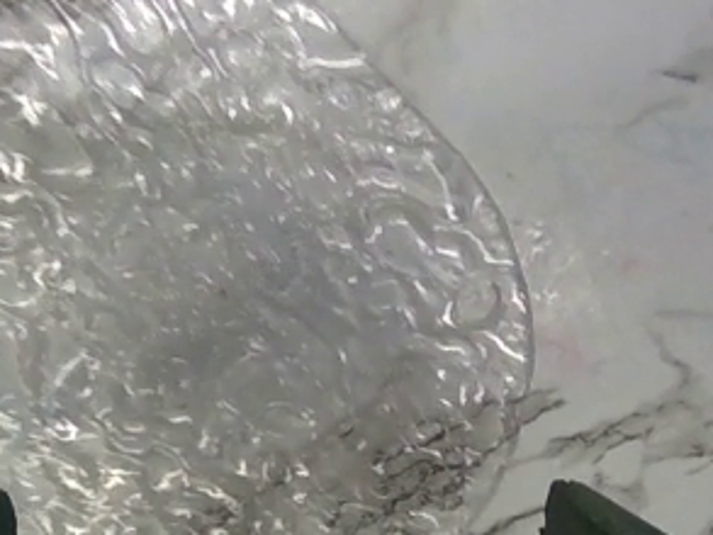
Tell me the distance from the viewpoint to the surface at (453, 268).
18.5 cm
What's the camera's distance to the surface at (521, 278)?
18.7 cm
Give me the depth of the surface at (203, 499).
18.8 cm
Along the viewing direction, how far away is the surface at (653, 397)?
19.5 cm
Find the depth of the surface at (208, 239).
17.9 cm
Could you estimate how far the surface at (592, 414) is from the camera?
19.4 cm
